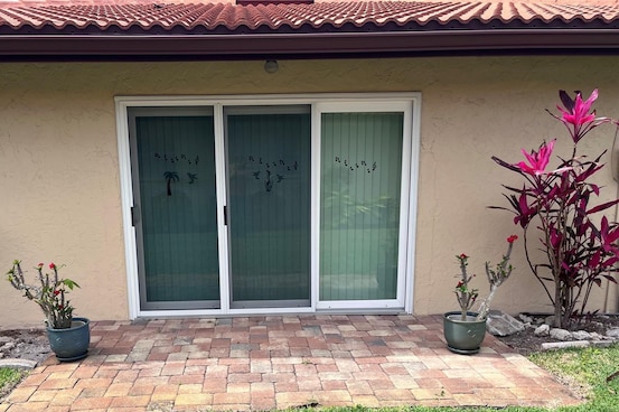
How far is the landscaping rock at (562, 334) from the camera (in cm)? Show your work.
Edge pixels: (549, 334), (572, 336)
Physical size ≈ 23.4 cm
Apparent size = √((572 - 549)² + (336 - 334)²) = 23 px
Focal length ≈ 460 px
Depth = focal length × physical size / apparent size = 460 × 23.4 / 23 = 468.0 cm
